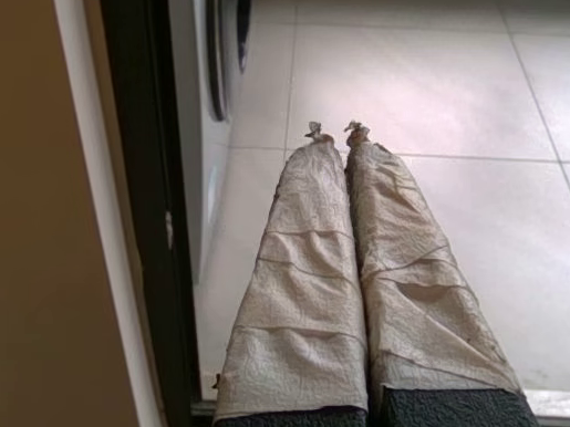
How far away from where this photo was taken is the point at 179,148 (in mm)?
676

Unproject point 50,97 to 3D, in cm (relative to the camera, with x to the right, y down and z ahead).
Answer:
(-16.9, -8.3, 51.4)

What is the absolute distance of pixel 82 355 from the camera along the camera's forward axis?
2.412 feet

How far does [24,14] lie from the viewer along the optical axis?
46.7 centimetres

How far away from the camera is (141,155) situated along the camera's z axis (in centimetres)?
65.3

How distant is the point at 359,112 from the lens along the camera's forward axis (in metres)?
1.603

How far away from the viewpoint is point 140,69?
1.932 feet

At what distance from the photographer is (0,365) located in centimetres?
75.6

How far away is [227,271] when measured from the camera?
1266 mm

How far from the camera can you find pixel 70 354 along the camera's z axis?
2.413ft
